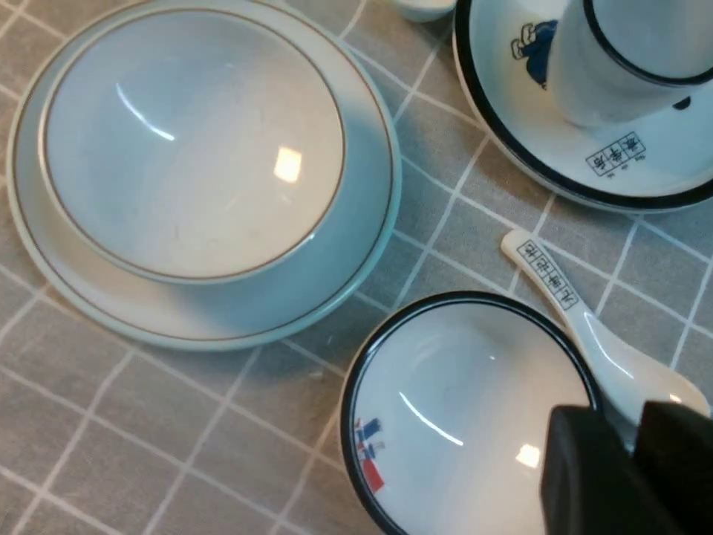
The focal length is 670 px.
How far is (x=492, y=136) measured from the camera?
0.351 meters

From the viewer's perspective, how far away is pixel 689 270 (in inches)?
14.69

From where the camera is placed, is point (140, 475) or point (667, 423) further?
point (140, 475)

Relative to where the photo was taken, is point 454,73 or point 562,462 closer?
point 562,462

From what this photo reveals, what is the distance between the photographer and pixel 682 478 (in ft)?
0.295

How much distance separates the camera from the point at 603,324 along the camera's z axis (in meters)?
0.357

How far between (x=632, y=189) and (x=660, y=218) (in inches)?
1.15

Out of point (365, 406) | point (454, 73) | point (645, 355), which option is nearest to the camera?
point (365, 406)

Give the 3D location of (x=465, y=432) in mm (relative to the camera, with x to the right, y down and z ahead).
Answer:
(49, 74, 301)

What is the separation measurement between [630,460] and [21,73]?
34.3 centimetres

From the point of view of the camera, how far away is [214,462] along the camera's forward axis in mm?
308

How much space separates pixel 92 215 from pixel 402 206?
5.93 inches

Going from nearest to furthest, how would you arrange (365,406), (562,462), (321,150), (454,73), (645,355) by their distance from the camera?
(562,462) → (365,406) → (321,150) → (645,355) → (454,73)

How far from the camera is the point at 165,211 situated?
0.976ft

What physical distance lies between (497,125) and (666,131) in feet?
0.365

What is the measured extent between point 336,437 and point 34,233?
0.545 ft

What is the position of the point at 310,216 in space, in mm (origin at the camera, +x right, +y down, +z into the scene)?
(-20, -22, 293)

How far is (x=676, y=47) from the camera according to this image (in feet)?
1.034

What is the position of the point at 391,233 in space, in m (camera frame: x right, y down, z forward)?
(0.018, -0.018, 0.349)

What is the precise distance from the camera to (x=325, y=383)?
0.325m

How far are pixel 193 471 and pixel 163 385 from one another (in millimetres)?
42

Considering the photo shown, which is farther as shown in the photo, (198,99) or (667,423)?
(198,99)

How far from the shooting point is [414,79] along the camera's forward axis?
0.373 metres
